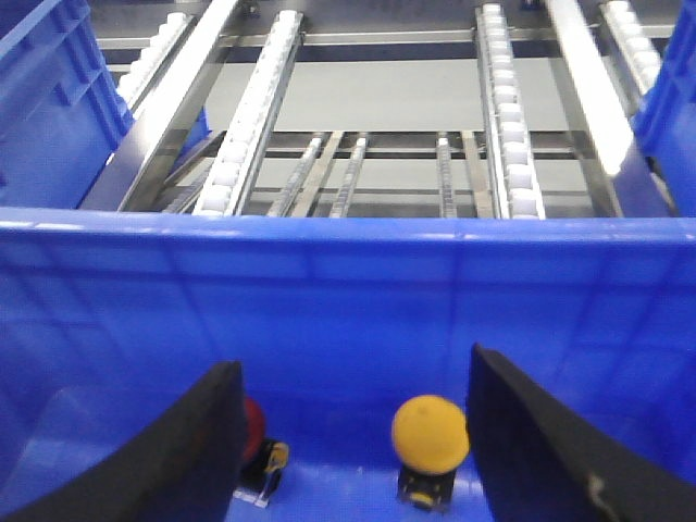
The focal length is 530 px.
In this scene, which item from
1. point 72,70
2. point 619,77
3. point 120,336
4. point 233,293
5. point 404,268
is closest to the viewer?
point 404,268

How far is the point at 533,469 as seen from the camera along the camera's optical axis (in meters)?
0.090

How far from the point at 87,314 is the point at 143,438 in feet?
0.826

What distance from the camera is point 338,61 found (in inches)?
31.61

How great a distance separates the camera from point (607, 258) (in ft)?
0.762

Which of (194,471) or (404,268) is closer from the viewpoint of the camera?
(194,471)

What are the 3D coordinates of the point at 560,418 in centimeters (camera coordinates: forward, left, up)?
(8.6, -3.3, -2.7)

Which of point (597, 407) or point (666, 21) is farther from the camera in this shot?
point (666, 21)

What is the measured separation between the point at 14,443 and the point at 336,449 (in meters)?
0.201

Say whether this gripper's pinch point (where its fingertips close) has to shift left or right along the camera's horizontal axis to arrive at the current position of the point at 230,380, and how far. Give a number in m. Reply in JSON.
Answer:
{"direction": "left", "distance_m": 0.027}

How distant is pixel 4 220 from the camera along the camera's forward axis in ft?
0.849

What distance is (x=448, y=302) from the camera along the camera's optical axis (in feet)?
0.869

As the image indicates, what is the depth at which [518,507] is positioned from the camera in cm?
9.8

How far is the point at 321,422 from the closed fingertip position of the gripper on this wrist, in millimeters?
241

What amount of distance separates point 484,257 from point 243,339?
0.496ft

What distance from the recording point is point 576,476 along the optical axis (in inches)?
2.88

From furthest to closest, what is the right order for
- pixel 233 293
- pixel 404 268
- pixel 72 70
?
1. pixel 72 70
2. pixel 233 293
3. pixel 404 268

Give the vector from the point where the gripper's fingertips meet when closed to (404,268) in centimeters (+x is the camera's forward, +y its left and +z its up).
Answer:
(13.1, -2.3, 2.3)

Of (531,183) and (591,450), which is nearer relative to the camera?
(591,450)

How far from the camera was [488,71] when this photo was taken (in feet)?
2.145

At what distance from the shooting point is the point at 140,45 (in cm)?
80.2

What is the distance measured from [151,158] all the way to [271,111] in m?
0.166

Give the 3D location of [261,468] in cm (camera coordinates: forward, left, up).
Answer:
(29.2, 4.9, -11.9)

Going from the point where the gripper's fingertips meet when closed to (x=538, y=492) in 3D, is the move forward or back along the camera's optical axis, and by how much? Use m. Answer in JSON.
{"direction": "back", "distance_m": 0.029}

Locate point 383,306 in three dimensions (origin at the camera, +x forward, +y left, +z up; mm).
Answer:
(272, -16, -29)

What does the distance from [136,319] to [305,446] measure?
0.423ft

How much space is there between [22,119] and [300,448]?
31.9 centimetres
